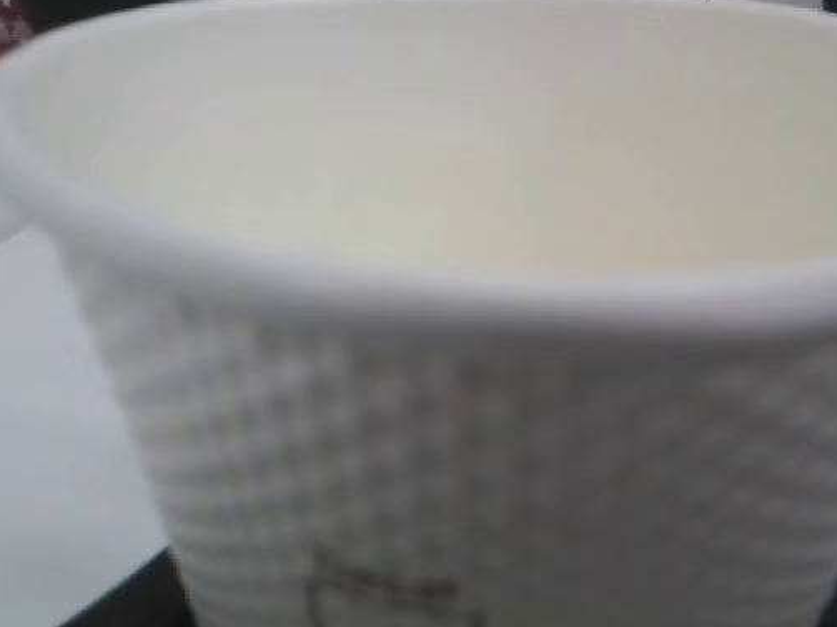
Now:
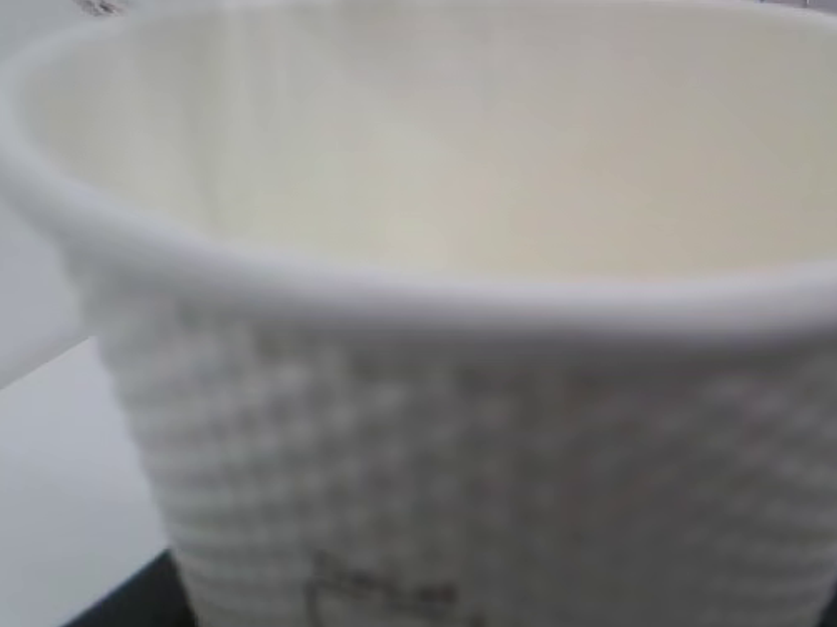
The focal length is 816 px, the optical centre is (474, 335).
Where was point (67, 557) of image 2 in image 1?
out of view
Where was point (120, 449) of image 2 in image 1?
out of view
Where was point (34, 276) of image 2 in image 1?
out of view
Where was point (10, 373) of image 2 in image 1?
out of view
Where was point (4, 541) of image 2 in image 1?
out of view
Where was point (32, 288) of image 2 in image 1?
out of view
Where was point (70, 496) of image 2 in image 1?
out of view
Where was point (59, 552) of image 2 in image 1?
out of view
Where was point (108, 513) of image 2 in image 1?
out of view
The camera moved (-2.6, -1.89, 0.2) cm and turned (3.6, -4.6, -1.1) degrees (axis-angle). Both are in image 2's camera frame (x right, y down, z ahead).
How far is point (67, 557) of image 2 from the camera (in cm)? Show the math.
In image 1: out of view, so can't triangulate
Depth by eye ≈ 35.4 cm
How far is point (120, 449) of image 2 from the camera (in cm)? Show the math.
In image 1: out of view, so can't triangulate
Depth by eye ≈ 42.4 cm
